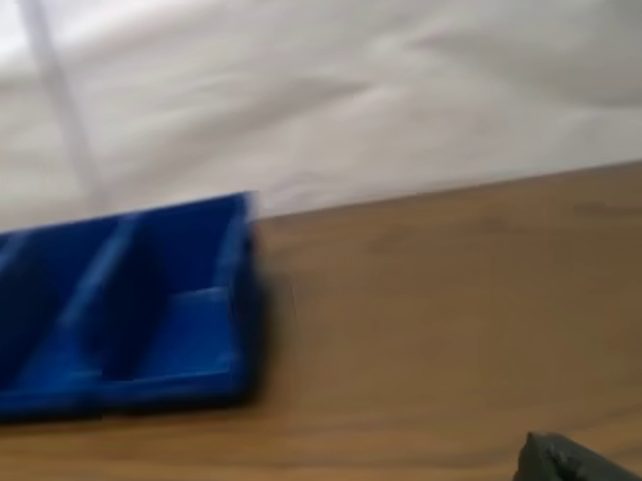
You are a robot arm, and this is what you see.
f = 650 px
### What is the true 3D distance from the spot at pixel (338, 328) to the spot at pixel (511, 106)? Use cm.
26.7 cm

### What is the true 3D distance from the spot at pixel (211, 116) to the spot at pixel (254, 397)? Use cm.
28.2 cm

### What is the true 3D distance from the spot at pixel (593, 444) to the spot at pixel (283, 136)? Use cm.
36.1 cm

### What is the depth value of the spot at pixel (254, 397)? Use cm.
40.5 cm

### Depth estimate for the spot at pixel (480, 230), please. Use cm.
54.6 cm

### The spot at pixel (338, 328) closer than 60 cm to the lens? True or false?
True

